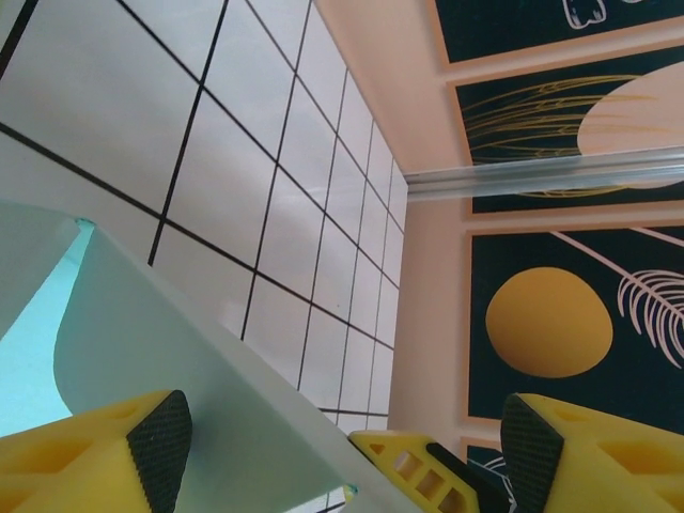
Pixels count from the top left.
Work out whether the point at (560, 279) or the pale box panel at (182, 363) is the more distant one.
Answer:
point at (560, 279)
How far from the camera would you say the point at (646, 233) is? Report lengths in mm. Just the number.
Answer:
656
the depth at the point at (232, 145)? Report lengths in mm. Just the number.
Answer:
315
